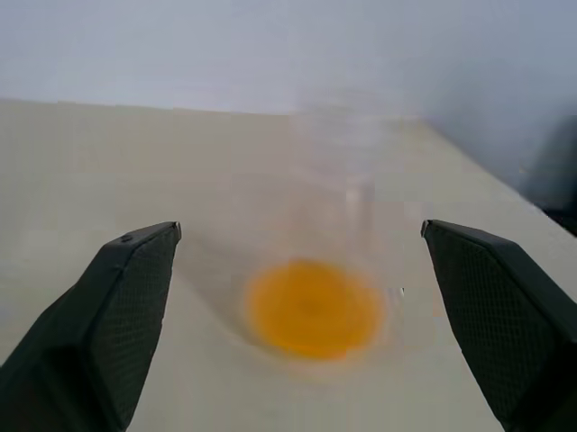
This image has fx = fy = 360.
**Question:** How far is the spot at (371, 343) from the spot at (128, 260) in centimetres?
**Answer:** 19.6

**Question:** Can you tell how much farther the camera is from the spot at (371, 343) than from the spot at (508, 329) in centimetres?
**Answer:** 16.3

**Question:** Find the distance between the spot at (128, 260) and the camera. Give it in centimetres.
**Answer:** 7.0

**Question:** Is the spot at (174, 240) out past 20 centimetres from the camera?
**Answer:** no

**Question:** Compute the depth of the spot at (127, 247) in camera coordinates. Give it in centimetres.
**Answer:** 7.3

